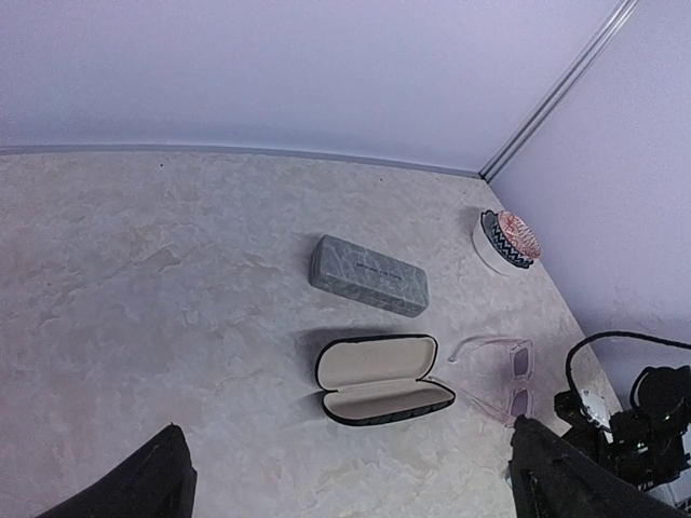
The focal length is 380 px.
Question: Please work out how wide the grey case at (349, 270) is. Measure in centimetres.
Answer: 6.9cm.

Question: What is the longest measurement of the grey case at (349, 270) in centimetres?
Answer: 16.5cm.

